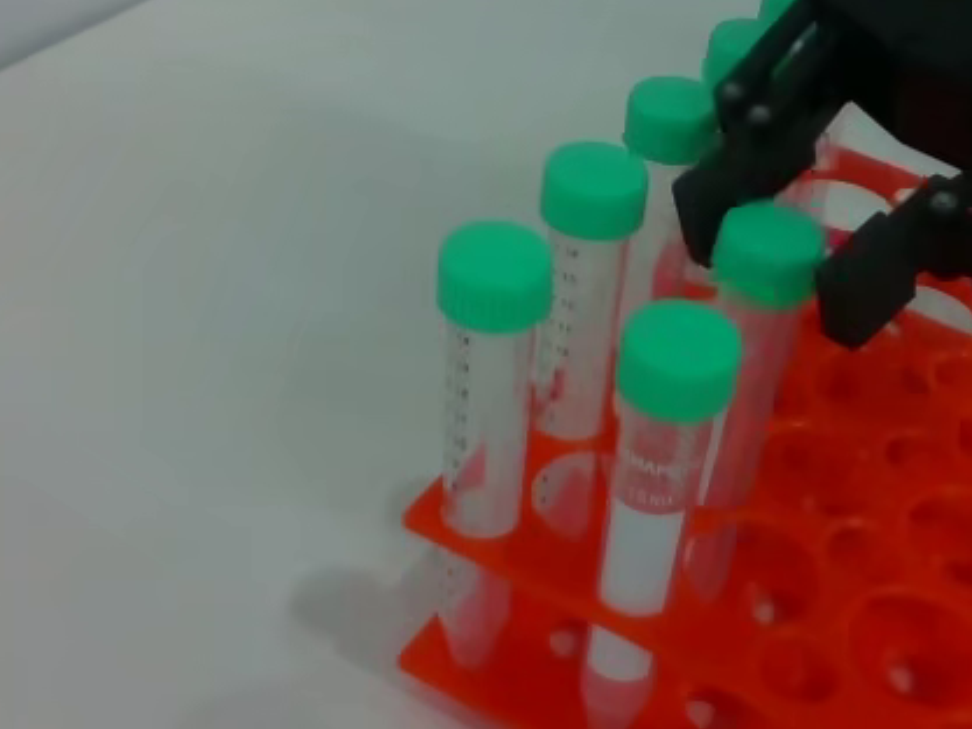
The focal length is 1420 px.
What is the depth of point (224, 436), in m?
0.36
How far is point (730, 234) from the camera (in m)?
0.26
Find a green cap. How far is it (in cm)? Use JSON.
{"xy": [679, 345], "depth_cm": 23.5}
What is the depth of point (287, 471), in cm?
35.7
